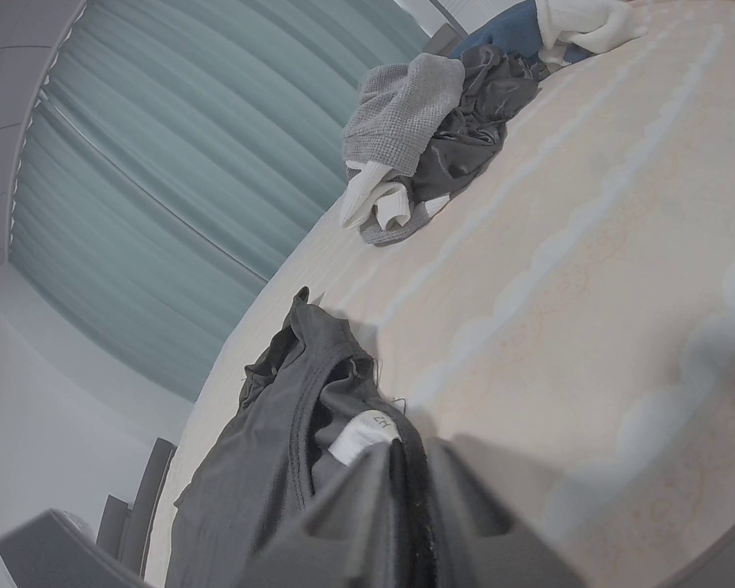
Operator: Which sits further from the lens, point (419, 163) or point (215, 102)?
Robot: point (215, 102)
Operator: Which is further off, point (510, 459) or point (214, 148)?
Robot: point (214, 148)
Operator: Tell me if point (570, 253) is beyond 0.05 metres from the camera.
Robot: yep
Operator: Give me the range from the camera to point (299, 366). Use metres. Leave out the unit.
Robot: 0.231
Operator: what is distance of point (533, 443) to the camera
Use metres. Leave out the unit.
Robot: 0.064
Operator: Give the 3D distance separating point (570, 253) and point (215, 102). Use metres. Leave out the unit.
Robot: 1.693
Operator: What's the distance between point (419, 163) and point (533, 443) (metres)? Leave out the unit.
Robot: 0.213
